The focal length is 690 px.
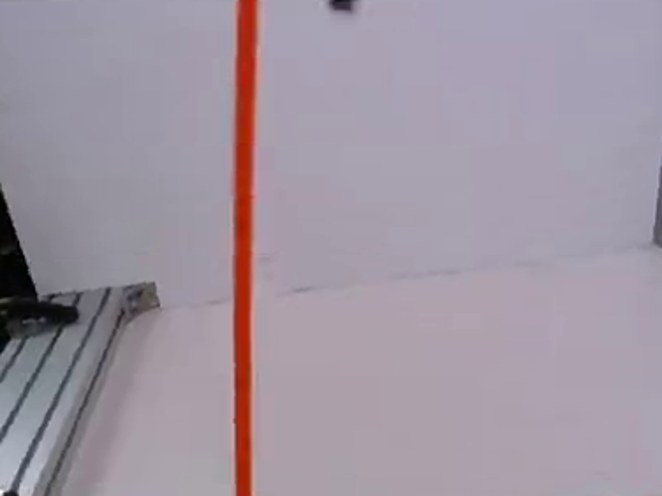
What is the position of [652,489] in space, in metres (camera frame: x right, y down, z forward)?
(0.237, 0.180, 0.525)

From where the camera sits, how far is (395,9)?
2.488ft

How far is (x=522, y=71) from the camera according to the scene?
795mm

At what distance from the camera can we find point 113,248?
838 millimetres

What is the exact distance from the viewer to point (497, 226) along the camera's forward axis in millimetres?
862

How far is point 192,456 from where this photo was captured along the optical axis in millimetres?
601

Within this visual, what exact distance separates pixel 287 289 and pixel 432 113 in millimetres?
269

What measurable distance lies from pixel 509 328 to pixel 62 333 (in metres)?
0.497

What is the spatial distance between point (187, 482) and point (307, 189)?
0.382m

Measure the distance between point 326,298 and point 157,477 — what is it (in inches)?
13.23

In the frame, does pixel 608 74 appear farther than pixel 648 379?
Yes

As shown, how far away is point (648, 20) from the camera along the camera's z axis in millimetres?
787

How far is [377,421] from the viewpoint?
0.626 metres

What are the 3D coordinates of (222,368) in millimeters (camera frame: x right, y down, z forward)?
(-117, 129, 727)

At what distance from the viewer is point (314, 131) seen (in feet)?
2.620

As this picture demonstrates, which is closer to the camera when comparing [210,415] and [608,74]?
[210,415]

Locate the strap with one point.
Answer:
[245,241]

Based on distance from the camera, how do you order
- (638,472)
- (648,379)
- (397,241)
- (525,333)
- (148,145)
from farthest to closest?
(397,241) > (148,145) > (525,333) > (648,379) > (638,472)
